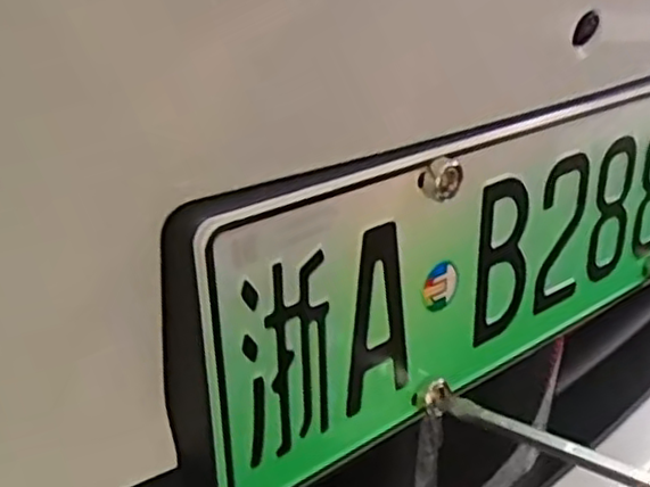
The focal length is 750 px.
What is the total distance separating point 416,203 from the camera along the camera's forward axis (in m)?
0.335

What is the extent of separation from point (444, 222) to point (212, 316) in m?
0.129

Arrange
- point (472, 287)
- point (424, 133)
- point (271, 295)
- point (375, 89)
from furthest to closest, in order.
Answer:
point (424, 133), point (375, 89), point (472, 287), point (271, 295)

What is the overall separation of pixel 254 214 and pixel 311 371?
0.082 m

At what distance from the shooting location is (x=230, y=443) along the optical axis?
295 millimetres

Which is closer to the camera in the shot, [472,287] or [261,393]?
[261,393]

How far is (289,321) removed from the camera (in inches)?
11.78

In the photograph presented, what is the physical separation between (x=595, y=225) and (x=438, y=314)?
0.448 ft

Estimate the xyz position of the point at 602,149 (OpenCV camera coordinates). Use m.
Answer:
(0.153, -0.052, 0.425)

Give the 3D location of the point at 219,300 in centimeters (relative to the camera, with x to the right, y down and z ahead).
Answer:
(-3.9, 2.1, 27.3)

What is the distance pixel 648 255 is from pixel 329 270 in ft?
0.941

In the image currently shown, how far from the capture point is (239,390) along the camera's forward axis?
29.1 cm

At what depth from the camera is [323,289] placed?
308 mm

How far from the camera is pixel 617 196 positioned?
45.3 cm

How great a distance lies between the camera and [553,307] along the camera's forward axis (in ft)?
1.436

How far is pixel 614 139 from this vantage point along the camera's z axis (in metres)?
0.429

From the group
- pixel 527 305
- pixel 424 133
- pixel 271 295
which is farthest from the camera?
pixel 424 133

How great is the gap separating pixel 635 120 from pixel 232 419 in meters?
0.298

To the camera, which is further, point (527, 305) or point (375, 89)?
point (375, 89)

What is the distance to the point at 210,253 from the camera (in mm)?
263

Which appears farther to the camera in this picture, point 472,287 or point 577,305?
point 577,305

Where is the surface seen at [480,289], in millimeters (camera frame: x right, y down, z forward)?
(80, 24, 387)
